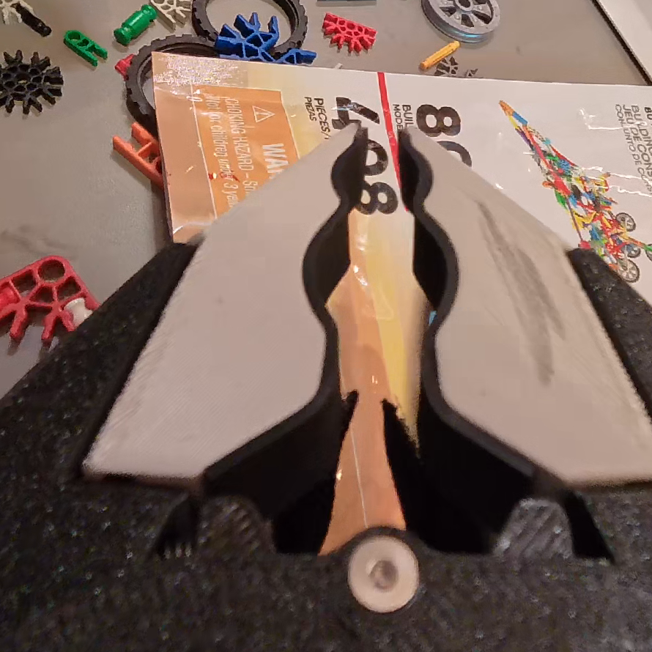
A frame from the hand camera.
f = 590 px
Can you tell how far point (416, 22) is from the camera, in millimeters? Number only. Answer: 242
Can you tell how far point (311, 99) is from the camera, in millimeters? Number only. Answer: 203
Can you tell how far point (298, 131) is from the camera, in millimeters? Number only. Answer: 197
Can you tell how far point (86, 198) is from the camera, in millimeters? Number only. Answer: 187
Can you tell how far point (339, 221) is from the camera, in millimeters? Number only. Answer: 101
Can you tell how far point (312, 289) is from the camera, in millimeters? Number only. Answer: 91
